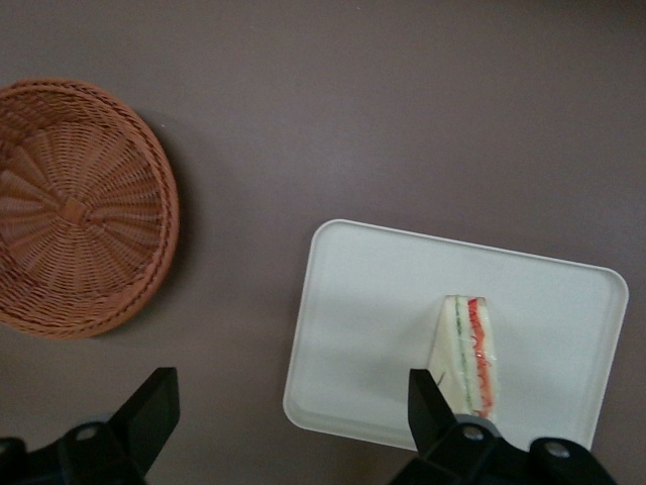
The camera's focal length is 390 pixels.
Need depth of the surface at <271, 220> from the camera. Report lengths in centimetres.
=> 47.9 centimetres
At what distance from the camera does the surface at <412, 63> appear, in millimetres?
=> 456 millimetres
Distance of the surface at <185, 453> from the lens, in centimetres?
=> 50.8 centimetres
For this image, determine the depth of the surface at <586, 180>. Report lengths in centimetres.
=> 45.5 centimetres
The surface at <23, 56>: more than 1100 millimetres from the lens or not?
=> nope
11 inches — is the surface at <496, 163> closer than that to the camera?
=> nope
